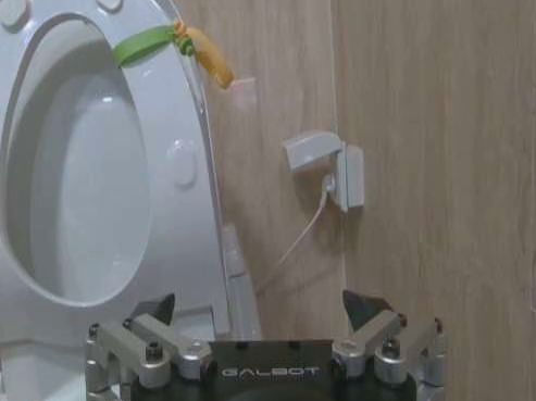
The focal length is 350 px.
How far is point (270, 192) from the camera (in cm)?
83.8
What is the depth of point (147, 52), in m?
0.48
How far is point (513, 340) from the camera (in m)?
0.41
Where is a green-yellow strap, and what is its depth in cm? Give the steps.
Location: (146, 42)
Endpoints: (114, 58), (173, 28)
Span in the image = sqrt((173 - 114)^2 + (58 - 28)^2) = 66 px
Actual span: about 8.6 cm
Distance = focal length * actual span / span in the image = 350 * 8.6 / 66 = 45.6 cm
